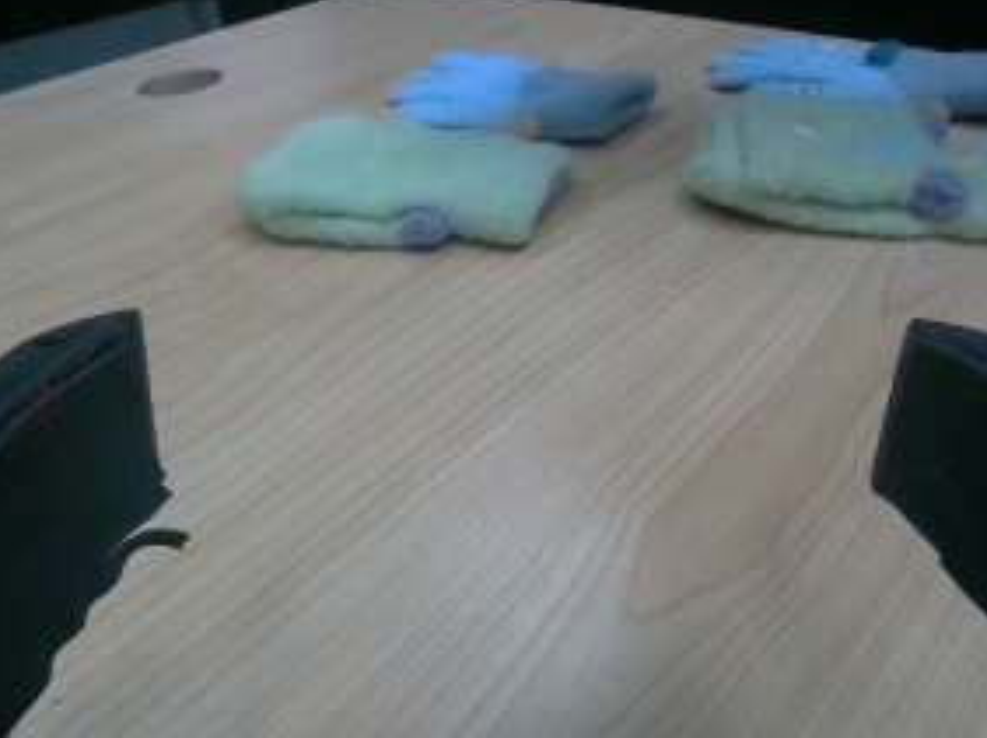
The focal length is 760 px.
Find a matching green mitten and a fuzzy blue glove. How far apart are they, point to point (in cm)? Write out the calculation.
Matching green mitten: at (365, 183), depth ≈ 26.4 cm
Fuzzy blue glove: at (498, 92), depth ≈ 35.4 cm
Gap across the image ≈ 7.9 cm
Depth gap = 35.4 - 26.4 = 9.0 cm
Total distance = √(gap across the image² + depth gap²) = √(7.9² + 9.0²) = 12.0 cm
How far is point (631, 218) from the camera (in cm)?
26.7
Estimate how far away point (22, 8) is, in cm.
146.9
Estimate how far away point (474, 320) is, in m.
0.226
